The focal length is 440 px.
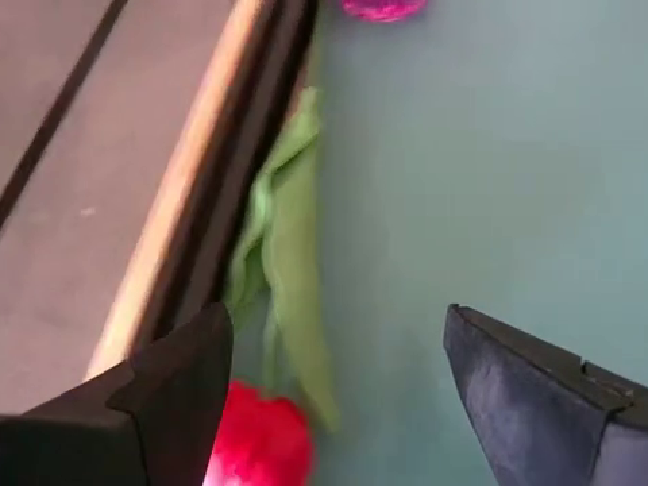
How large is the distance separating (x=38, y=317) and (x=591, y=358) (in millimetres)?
1185

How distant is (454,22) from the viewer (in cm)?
18.0

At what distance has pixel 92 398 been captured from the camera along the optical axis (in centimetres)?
5.9

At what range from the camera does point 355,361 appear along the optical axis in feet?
0.436

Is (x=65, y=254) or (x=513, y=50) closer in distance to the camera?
(x=513, y=50)

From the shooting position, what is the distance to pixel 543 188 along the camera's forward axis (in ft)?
0.484

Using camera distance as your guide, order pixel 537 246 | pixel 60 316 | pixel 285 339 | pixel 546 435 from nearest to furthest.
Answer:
1. pixel 546 435
2. pixel 285 339
3. pixel 537 246
4. pixel 60 316

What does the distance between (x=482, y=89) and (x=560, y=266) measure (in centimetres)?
7.1

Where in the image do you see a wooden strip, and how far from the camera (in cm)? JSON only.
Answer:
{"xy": [182, 165], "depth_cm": 15.3}

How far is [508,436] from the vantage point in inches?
3.20

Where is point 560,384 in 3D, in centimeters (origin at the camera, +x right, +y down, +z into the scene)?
(3.6, 2.1, 6.8)

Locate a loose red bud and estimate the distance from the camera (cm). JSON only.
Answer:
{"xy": [259, 442], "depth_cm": 10.1}

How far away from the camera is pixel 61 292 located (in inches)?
40.62

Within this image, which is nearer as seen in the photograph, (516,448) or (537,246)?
(516,448)

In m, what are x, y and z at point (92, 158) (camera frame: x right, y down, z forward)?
(-0.642, -0.234, 1.177)

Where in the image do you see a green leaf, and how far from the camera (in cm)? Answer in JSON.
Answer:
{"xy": [288, 257], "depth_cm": 12.7}

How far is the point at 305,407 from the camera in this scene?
12.2 centimetres

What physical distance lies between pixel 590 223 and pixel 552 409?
3.64 inches

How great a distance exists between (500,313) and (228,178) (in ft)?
0.311

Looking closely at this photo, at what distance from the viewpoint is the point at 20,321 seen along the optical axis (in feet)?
3.336
